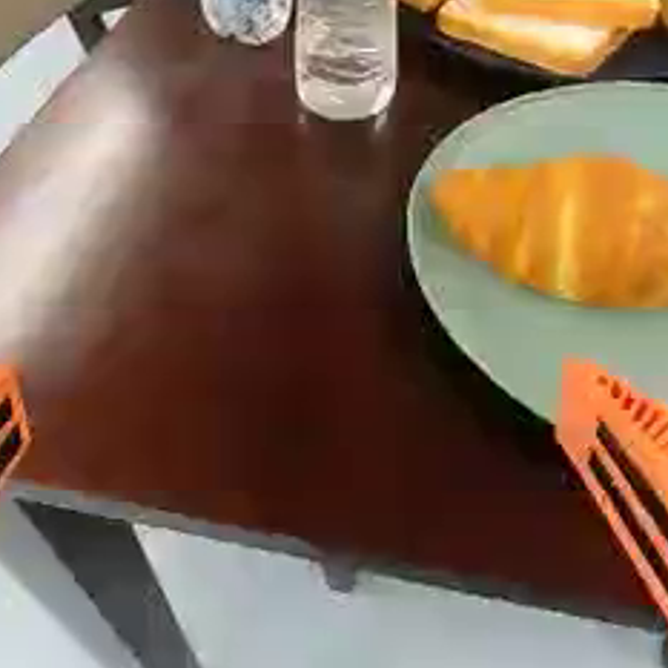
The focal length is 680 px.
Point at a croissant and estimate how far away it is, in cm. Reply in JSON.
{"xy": [586, 227], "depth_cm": 28.6}
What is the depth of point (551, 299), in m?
0.300
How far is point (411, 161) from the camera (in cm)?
39.0
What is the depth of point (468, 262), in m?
0.314
